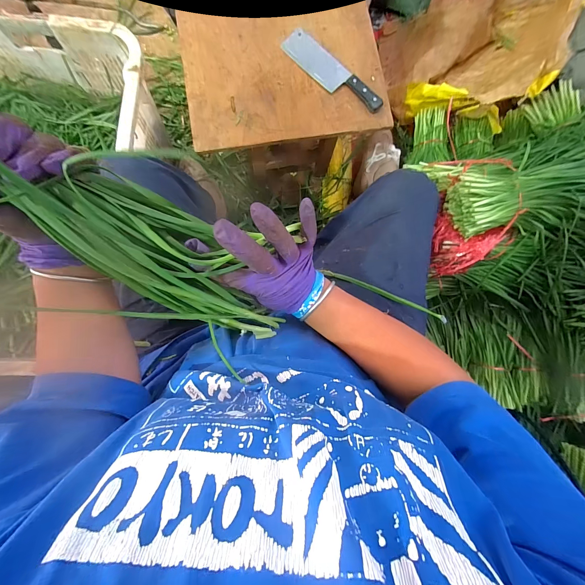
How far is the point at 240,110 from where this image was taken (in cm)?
64.7

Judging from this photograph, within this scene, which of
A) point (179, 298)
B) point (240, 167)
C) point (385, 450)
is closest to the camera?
point (385, 450)

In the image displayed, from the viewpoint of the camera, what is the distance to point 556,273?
0.623 meters

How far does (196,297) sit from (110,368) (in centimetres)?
12.2

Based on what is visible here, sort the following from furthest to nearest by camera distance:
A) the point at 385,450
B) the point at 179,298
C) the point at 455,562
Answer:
1. the point at 179,298
2. the point at 385,450
3. the point at 455,562

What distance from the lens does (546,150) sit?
24.65 inches

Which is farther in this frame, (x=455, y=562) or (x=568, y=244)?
(x=568, y=244)

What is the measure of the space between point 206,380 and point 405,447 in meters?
0.185

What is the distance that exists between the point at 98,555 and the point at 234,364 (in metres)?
0.167

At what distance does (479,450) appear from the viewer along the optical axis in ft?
0.682

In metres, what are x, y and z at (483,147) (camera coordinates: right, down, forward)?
(0.539, -0.408, 0.797)

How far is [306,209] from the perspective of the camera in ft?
0.848

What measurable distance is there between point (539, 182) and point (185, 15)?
0.870 metres

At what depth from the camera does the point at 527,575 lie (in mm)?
136

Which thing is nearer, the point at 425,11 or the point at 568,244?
the point at 568,244

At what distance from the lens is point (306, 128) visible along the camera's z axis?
639 millimetres

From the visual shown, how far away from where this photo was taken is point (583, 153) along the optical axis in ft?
1.971

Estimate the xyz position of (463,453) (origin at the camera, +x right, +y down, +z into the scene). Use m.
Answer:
(0.127, 0.120, 0.212)

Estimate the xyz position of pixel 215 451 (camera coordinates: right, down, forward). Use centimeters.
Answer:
(-5.0, 10.4, 18.5)

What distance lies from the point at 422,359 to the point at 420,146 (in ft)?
2.532

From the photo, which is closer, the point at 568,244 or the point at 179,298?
the point at 179,298

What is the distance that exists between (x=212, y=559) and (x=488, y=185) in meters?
0.668

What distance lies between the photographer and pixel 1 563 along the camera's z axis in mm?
135
